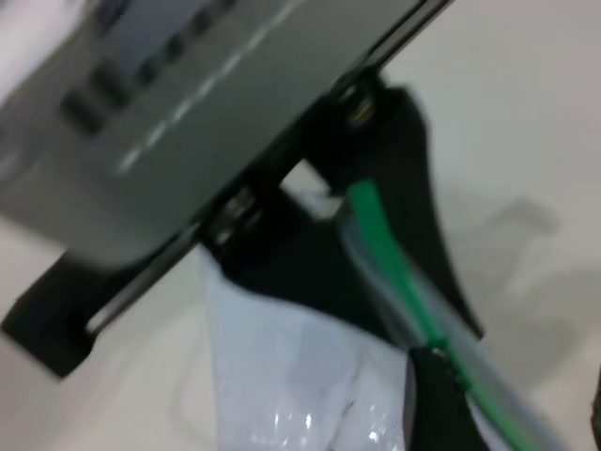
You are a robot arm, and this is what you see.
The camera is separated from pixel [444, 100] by thirty-five centimetres.
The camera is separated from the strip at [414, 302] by thirteen centimetres.
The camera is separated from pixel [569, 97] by thirty-two centimetres.
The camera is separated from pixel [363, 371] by thirty-one centimetres.
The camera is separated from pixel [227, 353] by thirty-four centimetres.
